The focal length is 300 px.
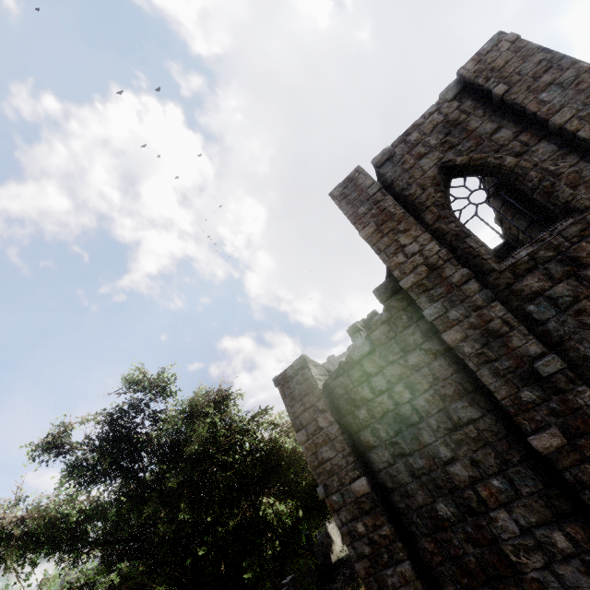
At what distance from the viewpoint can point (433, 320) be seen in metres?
6.86

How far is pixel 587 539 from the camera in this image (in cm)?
502

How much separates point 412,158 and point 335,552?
32524 mm

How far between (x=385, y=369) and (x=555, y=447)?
132 inches

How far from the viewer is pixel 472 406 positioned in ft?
20.8

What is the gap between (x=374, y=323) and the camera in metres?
8.07

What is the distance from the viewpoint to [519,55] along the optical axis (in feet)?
24.0

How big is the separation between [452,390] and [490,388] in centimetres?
83

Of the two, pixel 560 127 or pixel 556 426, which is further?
pixel 560 127

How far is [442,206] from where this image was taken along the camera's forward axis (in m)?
7.84

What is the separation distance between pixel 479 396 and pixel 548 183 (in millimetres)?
4987

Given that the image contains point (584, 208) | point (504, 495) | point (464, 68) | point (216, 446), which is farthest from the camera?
point (216, 446)

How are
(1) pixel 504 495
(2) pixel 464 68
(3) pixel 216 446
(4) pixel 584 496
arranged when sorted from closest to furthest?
(4) pixel 584 496, (1) pixel 504 495, (2) pixel 464 68, (3) pixel 216 446

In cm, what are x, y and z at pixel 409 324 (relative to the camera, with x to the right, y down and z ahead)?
(291, 74, 748)

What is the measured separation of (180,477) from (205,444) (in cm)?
111

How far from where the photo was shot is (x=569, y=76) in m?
6.59

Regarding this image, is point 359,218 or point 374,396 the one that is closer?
point 374,396

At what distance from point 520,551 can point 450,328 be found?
421 cm

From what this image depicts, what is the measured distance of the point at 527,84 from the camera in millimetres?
7047

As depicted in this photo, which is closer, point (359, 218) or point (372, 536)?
point (372, 536)

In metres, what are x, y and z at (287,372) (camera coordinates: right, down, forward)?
(-0.24, 2.36, 8.95)

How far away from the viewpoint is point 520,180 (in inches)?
281

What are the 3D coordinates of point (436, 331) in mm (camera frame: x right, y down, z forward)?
(3399, 875, 7086)
